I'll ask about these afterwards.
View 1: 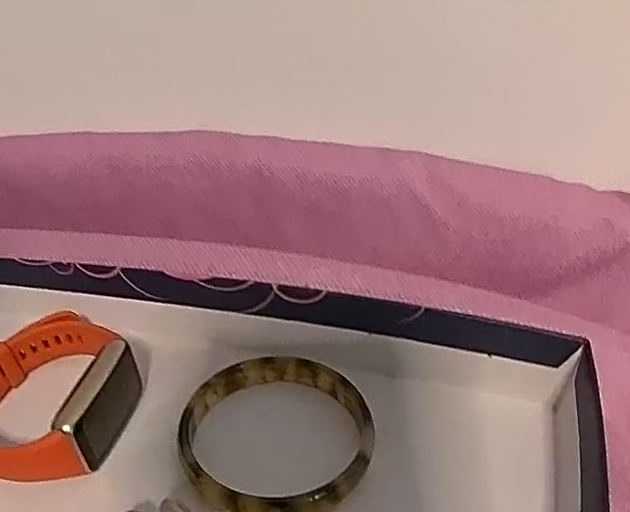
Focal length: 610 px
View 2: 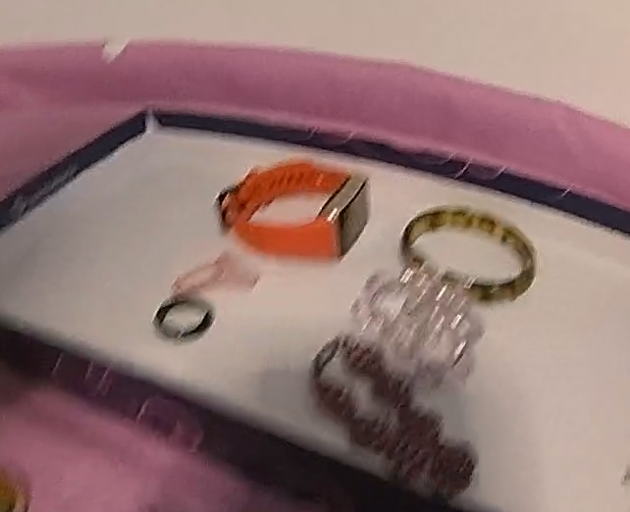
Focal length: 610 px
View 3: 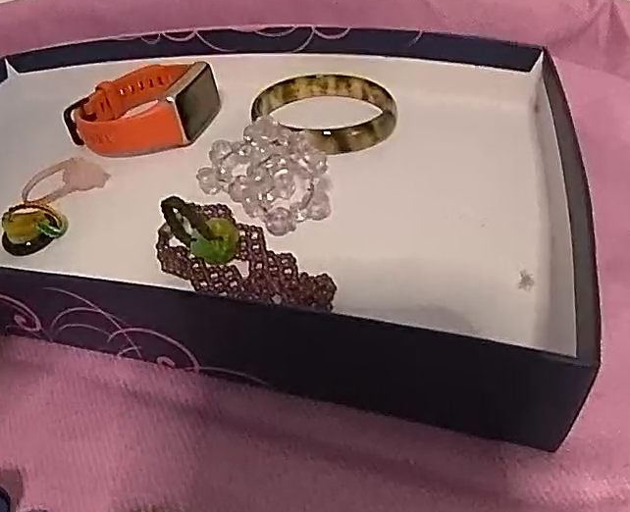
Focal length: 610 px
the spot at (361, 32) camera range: 10.7 inches
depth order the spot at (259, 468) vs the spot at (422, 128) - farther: the spot at (422, 128)
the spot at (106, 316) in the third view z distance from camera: 5.8 inches
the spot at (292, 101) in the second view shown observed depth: 15.6 inches
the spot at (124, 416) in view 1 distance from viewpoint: 7.3 inches
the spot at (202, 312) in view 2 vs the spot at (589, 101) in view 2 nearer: the spot at (202, 312) in view 2
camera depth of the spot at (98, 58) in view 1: 11.1 inches
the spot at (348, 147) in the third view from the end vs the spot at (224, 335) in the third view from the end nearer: the spot at (224, 335) in the third view from the end
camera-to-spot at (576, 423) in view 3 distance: 5.5 inches
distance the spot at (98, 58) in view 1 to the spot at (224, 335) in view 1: 6.5 inches
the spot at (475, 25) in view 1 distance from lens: 9.2 inches
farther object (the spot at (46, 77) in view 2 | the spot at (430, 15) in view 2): the spot at (46, 77) in view 2
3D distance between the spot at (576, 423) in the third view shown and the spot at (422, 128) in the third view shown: 5.6 inches
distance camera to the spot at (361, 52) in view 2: 15.2 inches
